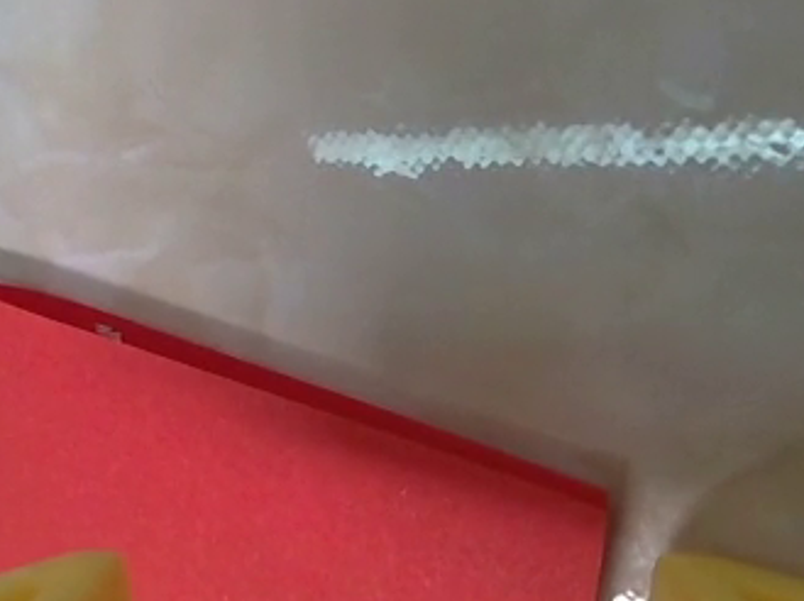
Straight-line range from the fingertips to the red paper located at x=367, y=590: 20 mm.
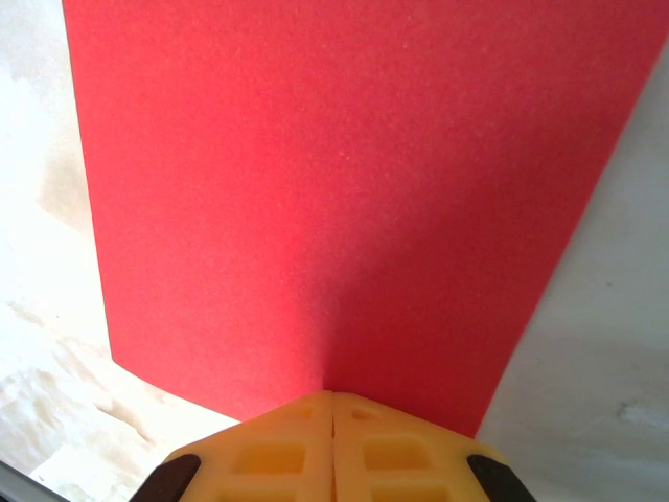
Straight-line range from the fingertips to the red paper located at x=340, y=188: 53 mm.
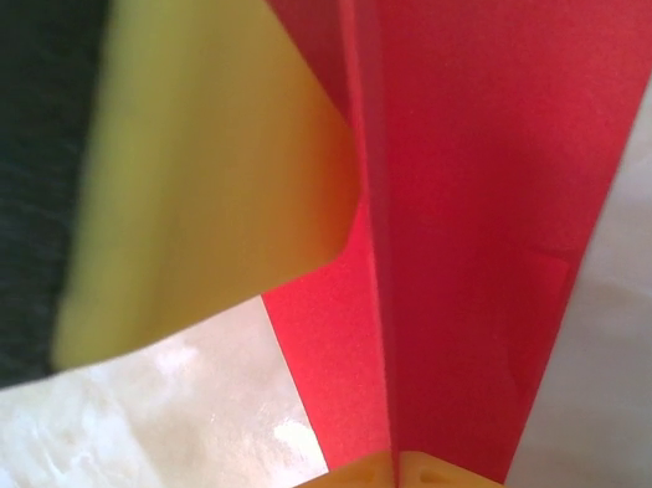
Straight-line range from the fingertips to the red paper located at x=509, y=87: 78 mm.
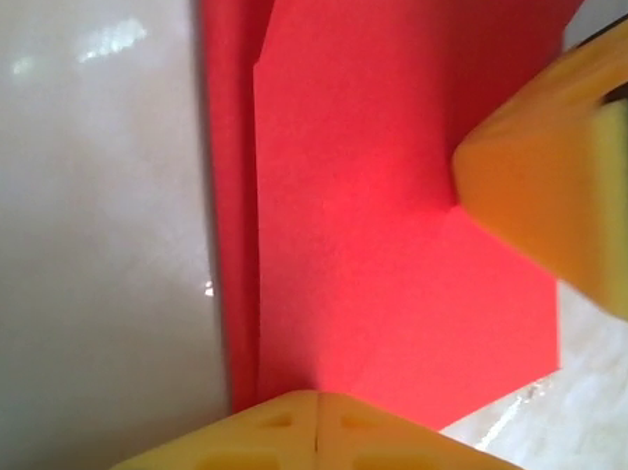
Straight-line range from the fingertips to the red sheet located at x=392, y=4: 71 mm.
